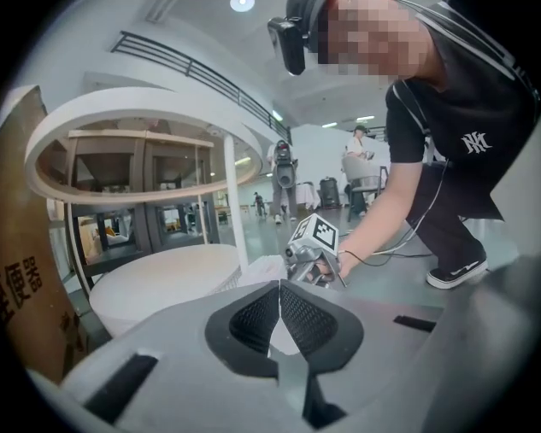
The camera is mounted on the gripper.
Which object, the leg at (235, 204) or point (193, 254), has more distance to the camera?
Answer:
point (193, 254)
Which is nearer in depth, point (231, 101) or point (351, 272)?
Answer:
point (351, 272)
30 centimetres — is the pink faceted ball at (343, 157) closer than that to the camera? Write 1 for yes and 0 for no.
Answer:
no pink faceted ball visible
